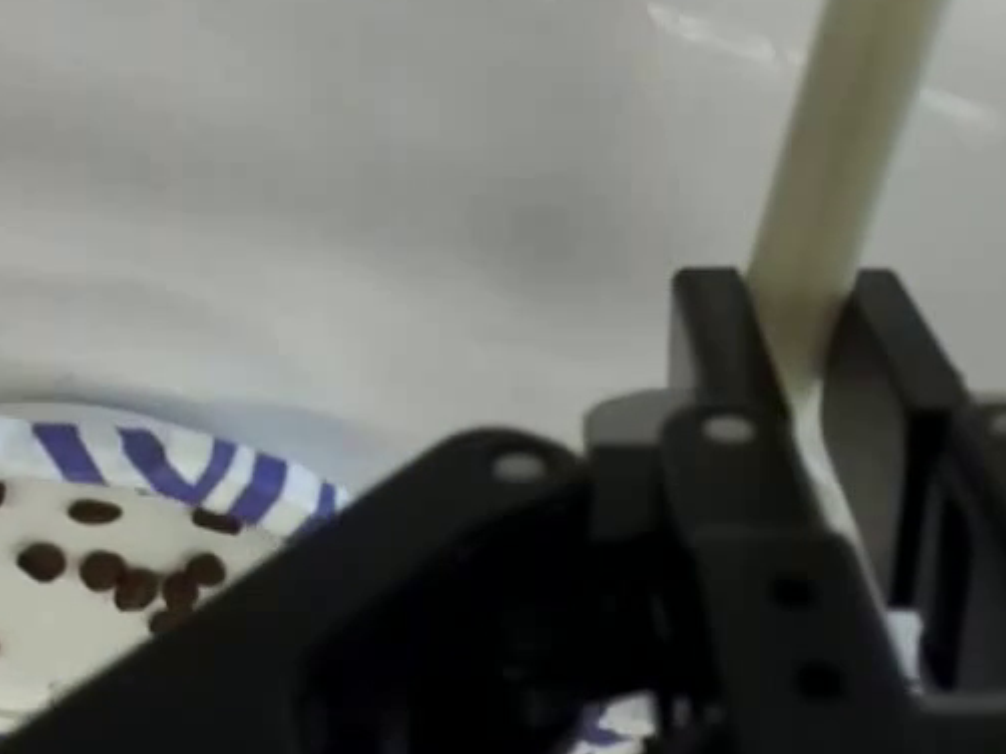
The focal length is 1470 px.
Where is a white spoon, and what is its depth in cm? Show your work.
Pixel: (860, 113)
Endpoints: (785, 138), (886, 171)
Size in pixels = √((886 - 785)² + (171 - 138)²) = 106 px
True size ≈ 1.1 cm
Distance from the camera = focal length · true size / size in pixels = 1470 · 1.1 / 106 = 15.3 cm
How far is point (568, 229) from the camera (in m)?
0.247
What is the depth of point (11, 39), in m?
0.211
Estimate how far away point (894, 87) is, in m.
0.152
